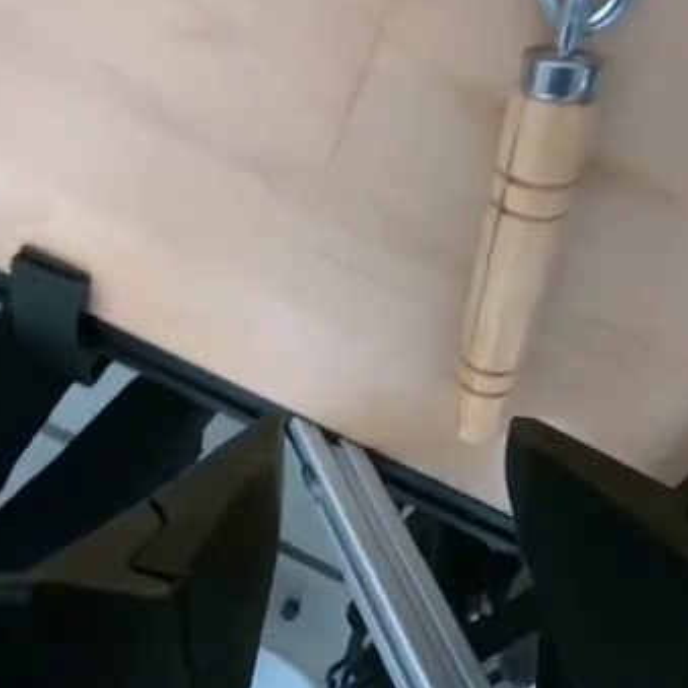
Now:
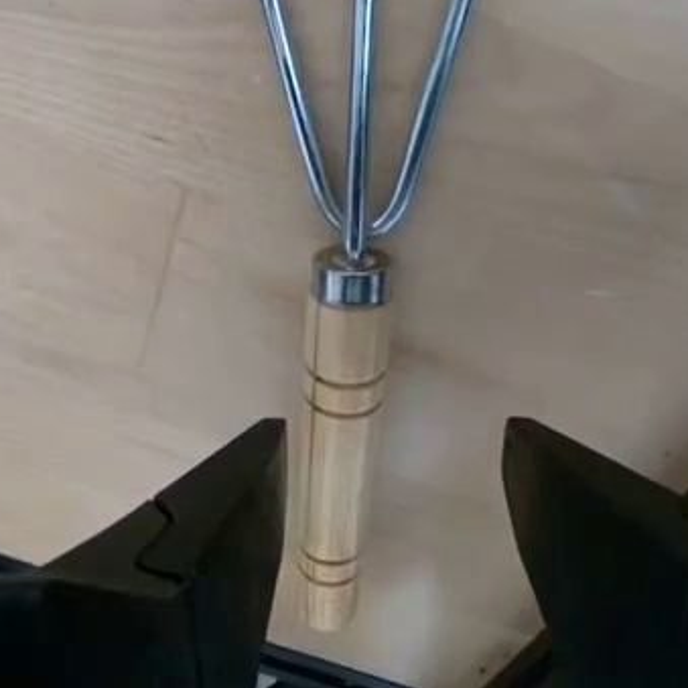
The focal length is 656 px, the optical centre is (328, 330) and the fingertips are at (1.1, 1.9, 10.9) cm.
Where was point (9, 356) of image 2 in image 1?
[207, 157]
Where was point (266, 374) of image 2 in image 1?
[451, 184]
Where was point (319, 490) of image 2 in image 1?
[492, 296]
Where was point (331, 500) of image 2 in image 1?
[503, 308]
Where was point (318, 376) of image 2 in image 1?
[511, 176]
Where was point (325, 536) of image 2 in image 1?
[491, 346]
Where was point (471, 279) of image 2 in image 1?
[683, 87]
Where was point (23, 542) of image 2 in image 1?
[194, 346]
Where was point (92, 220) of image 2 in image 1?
[305, 15]
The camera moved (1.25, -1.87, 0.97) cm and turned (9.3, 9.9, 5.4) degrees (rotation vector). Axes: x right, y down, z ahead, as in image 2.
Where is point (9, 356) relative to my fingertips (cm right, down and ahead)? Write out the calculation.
In image 1: (207, 157)
Lens distortion: small
Corrected for the turn = (207, 157) rotated by (-9.3, -9.9, -5.4) degrees = (78, 279)
Parallax in y = 279 - 356 = -77 px
Pixels from centre = 279 - 330 = -51 px
Depth = (focal length * move down - pixels from centre * move ahead) / parallax = (656 * (-1.87) - (-51) * 0.97) / (-77) = (-1226.72 - (-49.47)) / (-77) = -1177.25 / (-77) = 15.3 cm
Right of the camera = (x - centre x) * depth / focal length = (9 - 328) * 15.3 / 656 = -7.4 cm
Down from the camera = (y - centre y) * depth / focal length = (356 - 330) * 15.3 / 656 = 0.6 cm
From the fingertips = (right, down, depth) - fingertips = (-7.4, 0.6, 15.3) - (1.1, 1.9, 10.9) = (-8.5, -1.3, 4.4) cm
Is that point where the fingertips would close? no
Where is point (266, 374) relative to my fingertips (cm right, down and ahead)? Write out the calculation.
In image 1: (451, 184)
Lens distortion: small
Corrected for the turn = (451, 184) rotated by (-9.3, -9.9, -5.4) degrees = (326, 289)
Parallax in y = 289 - 374 = -85 px
Pixels from centre = 289 - 330 = -41 px
Depth = (focal length * move down - pixels from centre * move ahead) / parallax = (656 * (-1.87) - (-41) * 0.97) / (-85) = (-1226.72 - (-39.77)) / (-85) = -1186.95 / (-85) = 14.0 cm
Right of the camera = (x - centre x) * depth / focal length = (266 - 328) * 14.0 / 656 = -1.3 cm
Down from the camera = (y - centre y) * depth / focal length = (374 - 330) * 14.0 / 656 = 0.9 cm
From the fingertips = (right, down, depth) - fingertips = (-1.3, 0.9, 14.0) - (1.1, 1.9, 10.9) = (-2.4, -1.0, 3.1) cm
Is that point where the fingertips would close? no
